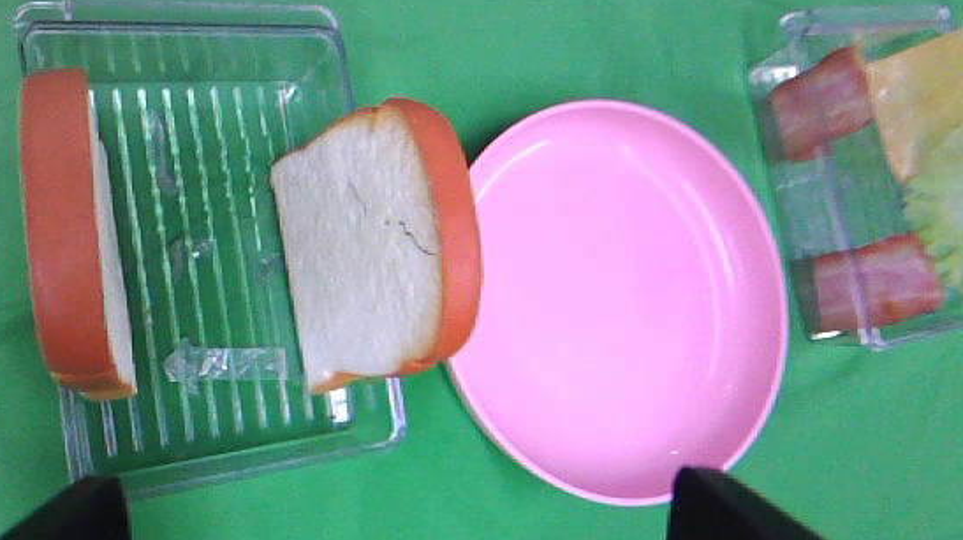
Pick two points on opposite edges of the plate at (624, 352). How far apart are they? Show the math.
Real size ≈ 20.6 cm
Opposite edges: (601, 500), (646, 108)
Apparent size = √((646 - 601)² + (500 - 108)²) = 395 px
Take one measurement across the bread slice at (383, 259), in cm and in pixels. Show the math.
Real size ≈ 10.1 cm
Opposite edges: (359, 110), (403, 373)
Apparent size = √((403 - 359)² + (373 - 110)²) = 267 px
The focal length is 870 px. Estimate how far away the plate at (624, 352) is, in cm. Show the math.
Depth = focal length × real size / apparent size = 870 × 20.6 / 395 = 45.4 cm
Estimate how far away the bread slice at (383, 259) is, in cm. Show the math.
Depth = focal length × real size / apparent size = 870 × 10.1 / 267 = 32.9 cm
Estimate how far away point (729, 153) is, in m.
0.525
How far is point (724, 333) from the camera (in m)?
0.491
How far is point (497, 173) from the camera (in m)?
0.445
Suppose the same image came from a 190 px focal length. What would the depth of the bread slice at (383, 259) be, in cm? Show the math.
Depth = focal length × real size / apparent size = 190 × 10.1 / 267 = 7.2 cm
